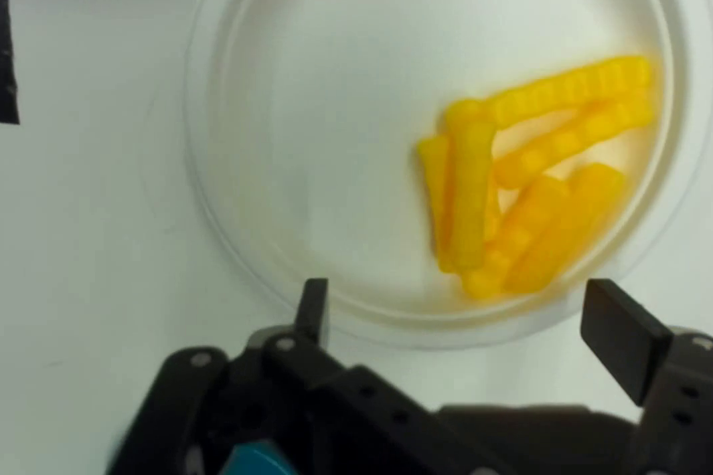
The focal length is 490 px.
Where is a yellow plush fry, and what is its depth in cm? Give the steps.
Position in the image: (596, 182)
Opposite edges: (526, 292), (609, 167)
Apparent size = √((609 - 526)² + (292 - 167)²) = 150 px
Real size ≈ 5.3 cm
Depth = focal length · real size / apparent size = 490 · 5.3 / 150 = 17.3 cm
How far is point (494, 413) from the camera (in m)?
0.096
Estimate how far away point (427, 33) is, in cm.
17.0
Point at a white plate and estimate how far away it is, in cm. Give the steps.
Position in the image: (329, 72)
Opposite edges: (193, 170), (694, 170)
Apparent size = 694 - 193 = 501 px
Real size ≈ 18.1 cm
Depth = focal length · real size / apparent size = 490 · 18.1 / 501 = 17.7 cm
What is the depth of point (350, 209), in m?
0.190
